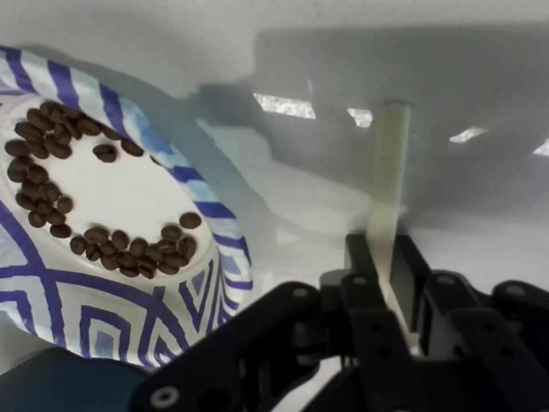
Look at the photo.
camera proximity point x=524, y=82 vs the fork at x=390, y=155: point x=524, y=82
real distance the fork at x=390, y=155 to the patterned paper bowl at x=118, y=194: 12 centimetres
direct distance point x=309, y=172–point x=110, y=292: 13 centimetres
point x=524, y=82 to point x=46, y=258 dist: 22 centimetres
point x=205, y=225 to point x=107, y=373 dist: 14 centimetres
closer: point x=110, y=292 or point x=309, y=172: point x=309, y=172
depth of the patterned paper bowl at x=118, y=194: 19 centimetres
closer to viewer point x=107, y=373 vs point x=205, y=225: point x=205, y=225
